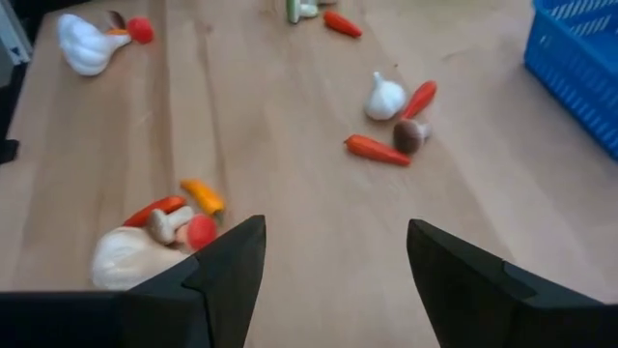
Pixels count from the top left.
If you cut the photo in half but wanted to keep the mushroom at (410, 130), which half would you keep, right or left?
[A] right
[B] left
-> [A] right
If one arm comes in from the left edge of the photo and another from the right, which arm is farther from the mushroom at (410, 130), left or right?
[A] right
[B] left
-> [B] left
